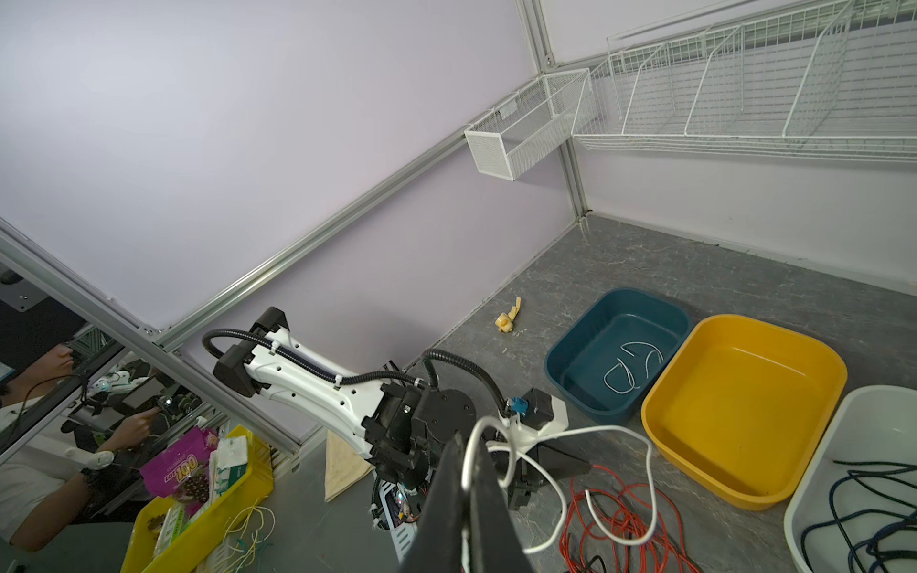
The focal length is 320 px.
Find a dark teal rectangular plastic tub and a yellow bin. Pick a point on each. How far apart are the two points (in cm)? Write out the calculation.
Dark teal rectangular plastic tub: at (628, 317), depth ≈ 65.7 cm
Yellow bin: at (743, 397), depth ≈ 47.8 cm
Difference in the image plane ≈ 11.9 cm
Depth difference = 65.7 - 47.8 = 17.9 cm
Distance = √(difference in the image plane² + depth difference²) = √(11.9² + 17.9²) = 21.5 cm
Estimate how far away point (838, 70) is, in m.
0.437
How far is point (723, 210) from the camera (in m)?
0.680
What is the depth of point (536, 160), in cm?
70.5
